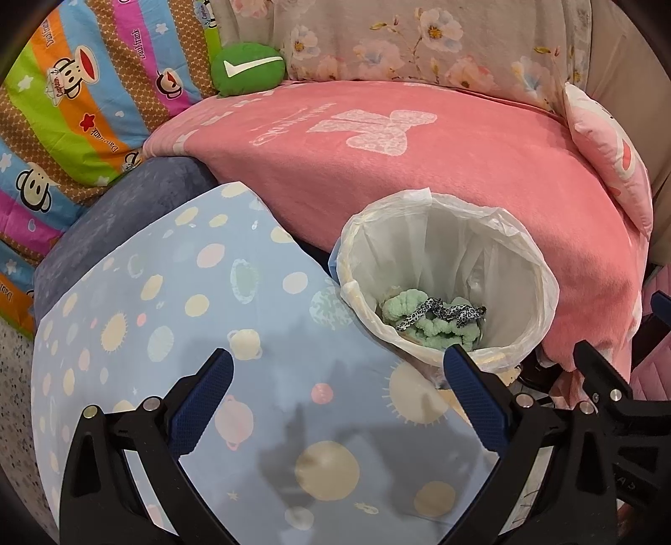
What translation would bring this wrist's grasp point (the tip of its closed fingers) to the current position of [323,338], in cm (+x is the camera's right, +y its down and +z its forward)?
(-1.1, 2.8, 10.7)

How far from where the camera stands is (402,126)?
0.45 metres

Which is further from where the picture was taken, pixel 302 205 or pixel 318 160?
pixel 302 205

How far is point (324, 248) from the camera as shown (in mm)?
548

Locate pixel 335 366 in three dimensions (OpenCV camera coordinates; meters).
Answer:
(-0.001, 0.084, 0.219)

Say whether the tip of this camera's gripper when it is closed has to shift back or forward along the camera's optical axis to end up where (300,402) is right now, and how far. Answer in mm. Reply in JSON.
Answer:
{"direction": "forward", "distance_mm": 69}

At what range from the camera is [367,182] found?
383 millimetres

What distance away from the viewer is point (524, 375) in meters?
0.43

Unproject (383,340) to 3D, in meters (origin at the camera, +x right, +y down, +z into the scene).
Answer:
(0.043, 0.063, 0.228)

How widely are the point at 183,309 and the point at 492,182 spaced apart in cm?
45.9

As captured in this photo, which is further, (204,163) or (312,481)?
(204,163)

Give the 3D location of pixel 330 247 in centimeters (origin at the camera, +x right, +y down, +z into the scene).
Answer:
(-1.1, -5.1, 53.4)

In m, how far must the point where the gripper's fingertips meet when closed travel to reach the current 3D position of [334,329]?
0.11

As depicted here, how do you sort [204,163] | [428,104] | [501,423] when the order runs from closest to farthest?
[501,423], [428,104], [204,163]

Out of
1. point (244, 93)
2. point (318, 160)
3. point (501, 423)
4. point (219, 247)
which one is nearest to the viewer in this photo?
point (501, 423)

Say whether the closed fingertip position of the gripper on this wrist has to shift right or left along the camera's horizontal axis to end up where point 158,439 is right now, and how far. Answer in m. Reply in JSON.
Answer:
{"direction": "left", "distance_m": 0.050}

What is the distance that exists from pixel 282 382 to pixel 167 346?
150 millimetres

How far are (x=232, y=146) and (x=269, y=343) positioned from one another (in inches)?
18.85

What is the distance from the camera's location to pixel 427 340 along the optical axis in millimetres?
371

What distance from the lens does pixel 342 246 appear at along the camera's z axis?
28.6 centimetres

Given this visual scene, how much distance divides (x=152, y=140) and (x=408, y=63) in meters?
1.01

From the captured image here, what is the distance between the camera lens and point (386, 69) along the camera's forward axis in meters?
0.74

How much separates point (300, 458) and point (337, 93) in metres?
0.89

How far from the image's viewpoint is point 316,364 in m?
0.22

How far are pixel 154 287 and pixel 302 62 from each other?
1095 mm

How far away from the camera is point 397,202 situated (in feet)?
1.08
